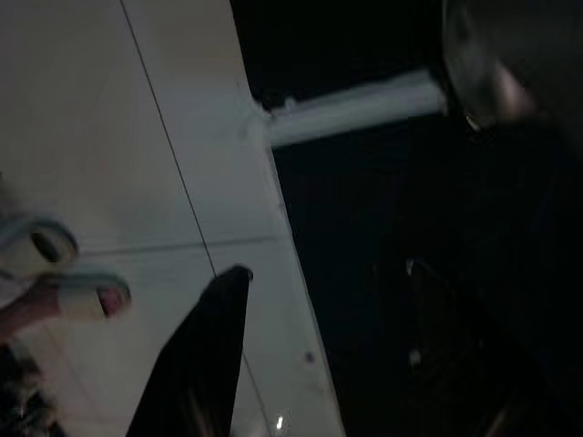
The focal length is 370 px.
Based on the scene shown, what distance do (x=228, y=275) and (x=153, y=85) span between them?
0.752m

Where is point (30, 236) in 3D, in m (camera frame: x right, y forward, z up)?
(-0.688, 0.953, -0.043)

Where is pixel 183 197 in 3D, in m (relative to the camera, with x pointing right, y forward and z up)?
(-0.252, 0.833, 0.051)

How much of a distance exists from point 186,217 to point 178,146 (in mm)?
167

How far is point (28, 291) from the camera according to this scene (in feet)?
3.345

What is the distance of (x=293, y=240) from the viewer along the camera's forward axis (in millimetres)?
806

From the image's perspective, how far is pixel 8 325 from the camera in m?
0.961

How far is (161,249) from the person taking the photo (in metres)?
0.914

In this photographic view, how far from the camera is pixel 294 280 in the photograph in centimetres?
85.4

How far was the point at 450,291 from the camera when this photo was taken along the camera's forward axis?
80 mm

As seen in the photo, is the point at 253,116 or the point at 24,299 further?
the point at 24,299

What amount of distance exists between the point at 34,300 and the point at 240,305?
1.162 metres

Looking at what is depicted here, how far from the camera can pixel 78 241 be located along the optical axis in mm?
968

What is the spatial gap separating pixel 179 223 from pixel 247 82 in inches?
14.53

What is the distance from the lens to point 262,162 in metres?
0.746

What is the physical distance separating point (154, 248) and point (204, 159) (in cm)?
29.1

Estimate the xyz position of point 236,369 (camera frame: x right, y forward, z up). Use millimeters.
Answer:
(-14, 88, -36)

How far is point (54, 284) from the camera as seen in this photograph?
40.73 inches

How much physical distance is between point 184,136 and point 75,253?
0.496 meters
